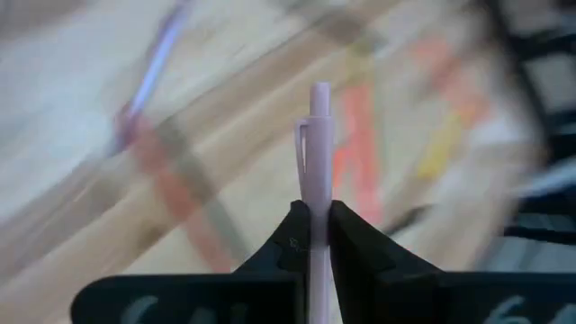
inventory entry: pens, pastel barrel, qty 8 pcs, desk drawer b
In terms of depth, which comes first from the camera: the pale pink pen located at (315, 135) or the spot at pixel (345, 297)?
the spot at pixel (345, 297)
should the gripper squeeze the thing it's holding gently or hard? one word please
gently
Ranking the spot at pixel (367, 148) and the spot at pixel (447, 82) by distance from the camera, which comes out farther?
the spot at pixel (447, 82)
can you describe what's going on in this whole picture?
a black gripper is holding a pale pinkish pen upright, close to the camera. behind it, out of focus, are a slim bluish-purple item and some reddish and yellow shapes on a light brown surface. there's also something dark over on the right side.
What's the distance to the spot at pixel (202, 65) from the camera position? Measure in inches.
roughly 11 in
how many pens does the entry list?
8 pcs
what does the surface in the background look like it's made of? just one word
wood
